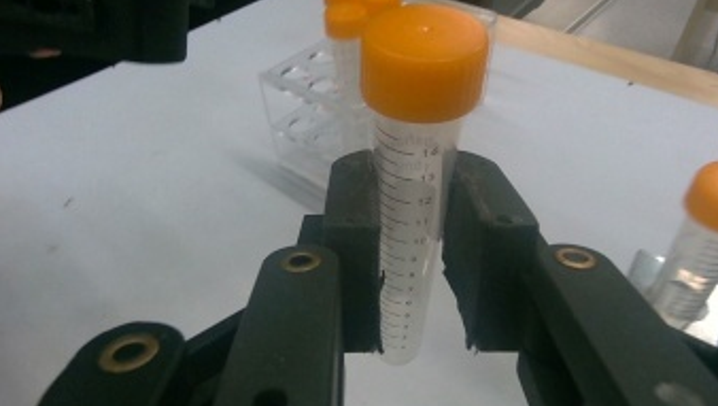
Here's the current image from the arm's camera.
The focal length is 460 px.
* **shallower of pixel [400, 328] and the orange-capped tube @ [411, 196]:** orange-capped tube @ [411, 196]
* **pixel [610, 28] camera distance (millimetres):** 1893
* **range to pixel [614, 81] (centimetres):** 38.1
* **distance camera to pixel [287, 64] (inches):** 11.4
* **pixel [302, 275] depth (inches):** 2.7
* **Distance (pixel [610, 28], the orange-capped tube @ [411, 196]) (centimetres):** 222.4
